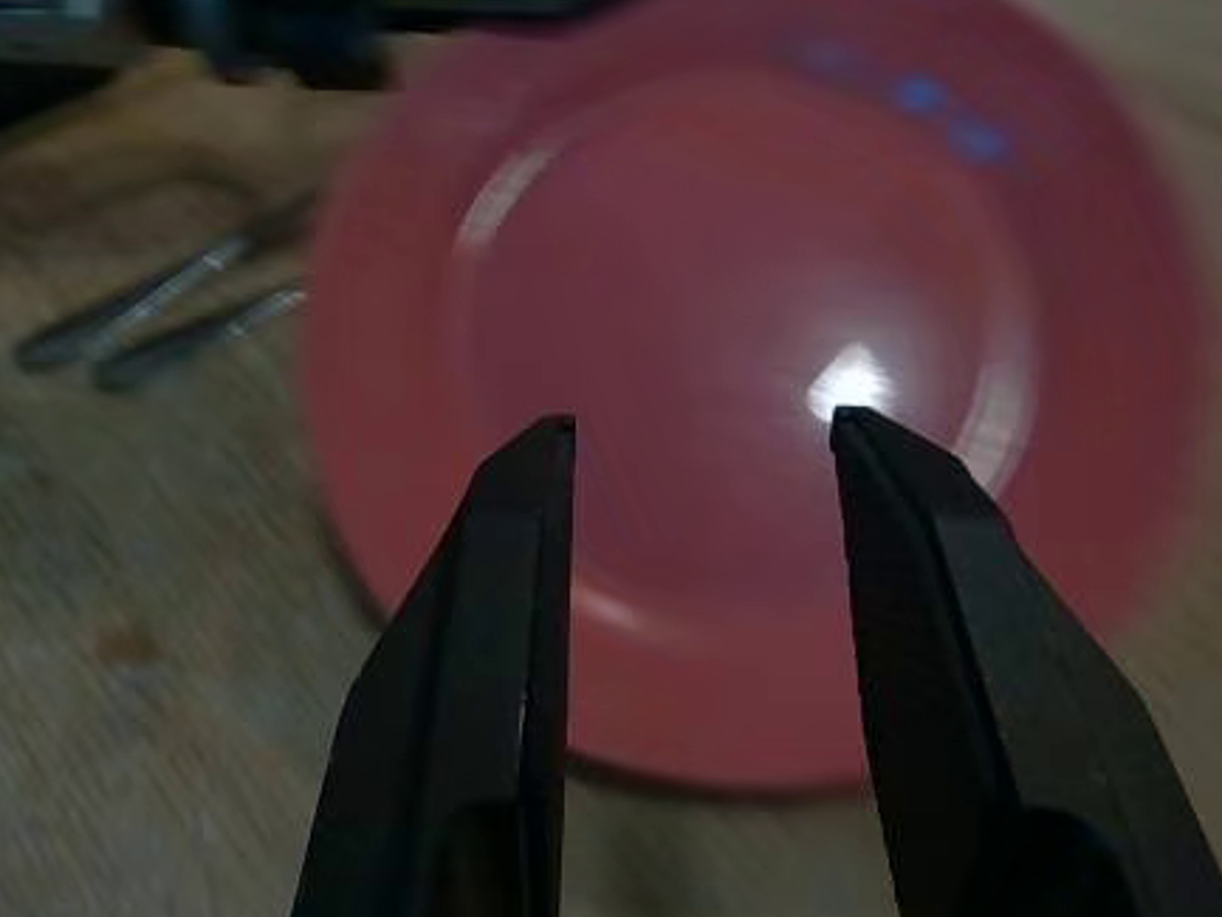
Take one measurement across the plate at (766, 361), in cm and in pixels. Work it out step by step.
Physical size: about 22.1 cm
Endpoints: (345, 557), (1169, 175)
Size in pixels = sqrt((1169 - 345)^2 + (557 - 175)^2) = 908 px
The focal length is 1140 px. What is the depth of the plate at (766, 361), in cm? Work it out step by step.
Depth = focal length * physical size / size in pixels = 1140 * 22.1 / 908 = 27.7 cm
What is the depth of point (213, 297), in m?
0.355
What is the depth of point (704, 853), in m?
0.232
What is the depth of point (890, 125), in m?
0.319
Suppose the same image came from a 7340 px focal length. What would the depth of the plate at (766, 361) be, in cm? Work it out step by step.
Depth = focal length * physical size / size in pixels = 7340 * 22.1 / 908 = 178.6 cm
